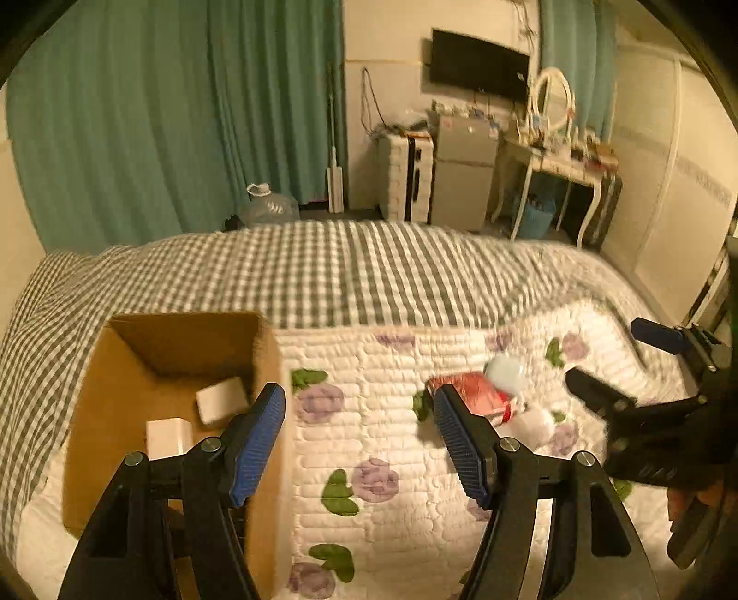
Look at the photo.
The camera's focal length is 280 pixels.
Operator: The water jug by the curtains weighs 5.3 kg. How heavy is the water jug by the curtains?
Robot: 5.3 kg
Operator: I need to know: is the checked blanket located at 323,273 over 200 mm from the camera? (Y/N)
Robot: Y
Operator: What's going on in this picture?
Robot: A black gripper with blue pads hovers over a bed with a floral quilt, a checked blanket, an open box and some small items, with curtains, a fridge and a white vanity table behind.
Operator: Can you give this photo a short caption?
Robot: A gripper reaches over a bed with a cardboard box and a few small items on it.
Operator: Ranking the surface at 360,246 and the open cardboard box located at 272,369 by distance from the camera, which comes out farther?
Robot: The surface at 360,246 is farther.
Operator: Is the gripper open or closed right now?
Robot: The gripper in the foreground is open.
Operator: Find the distance between the checked blanket located at 323,273 and the open cardboard box located at 272,369.
Robot: 197 mm
